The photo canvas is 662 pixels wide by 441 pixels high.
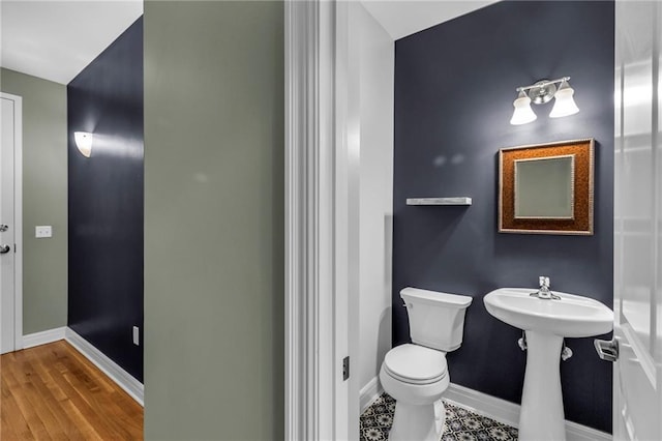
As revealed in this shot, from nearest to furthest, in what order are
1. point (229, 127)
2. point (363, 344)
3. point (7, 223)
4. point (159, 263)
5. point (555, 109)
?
1. point (229, 127)
2. point (159, 263)
3. point (555, 109)
4. point (363, 344)
5. point (7, 223)

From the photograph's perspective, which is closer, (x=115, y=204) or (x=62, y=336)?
(x=115, y=204)

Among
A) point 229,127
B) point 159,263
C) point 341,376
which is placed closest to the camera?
point 341,376

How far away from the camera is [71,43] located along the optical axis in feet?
8.32

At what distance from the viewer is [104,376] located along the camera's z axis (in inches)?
103

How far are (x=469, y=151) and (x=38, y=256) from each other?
3834 mm

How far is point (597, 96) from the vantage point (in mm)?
1777

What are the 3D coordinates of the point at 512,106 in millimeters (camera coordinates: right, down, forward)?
(1092, -688, 2016)

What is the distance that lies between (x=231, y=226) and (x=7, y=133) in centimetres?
328

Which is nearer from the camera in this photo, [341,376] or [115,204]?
[341,376]

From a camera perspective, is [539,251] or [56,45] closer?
[539,251]

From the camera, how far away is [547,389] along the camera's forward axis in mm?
1716

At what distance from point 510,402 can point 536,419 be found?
0.32 meters

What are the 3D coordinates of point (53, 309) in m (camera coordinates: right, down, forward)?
(-2.69, 0.86, 3.24)

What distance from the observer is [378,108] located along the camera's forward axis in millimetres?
2309

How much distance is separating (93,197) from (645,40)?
3403 mm

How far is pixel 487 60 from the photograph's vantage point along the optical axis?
2.11 metres

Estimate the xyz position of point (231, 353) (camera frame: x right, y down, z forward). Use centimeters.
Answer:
(-28, 37, 94)

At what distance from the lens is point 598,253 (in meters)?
1.78

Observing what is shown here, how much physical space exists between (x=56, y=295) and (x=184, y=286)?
10.2 feet

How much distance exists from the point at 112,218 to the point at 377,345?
219cm

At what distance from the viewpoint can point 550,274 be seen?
1.91 meters

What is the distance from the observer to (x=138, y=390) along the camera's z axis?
230cm
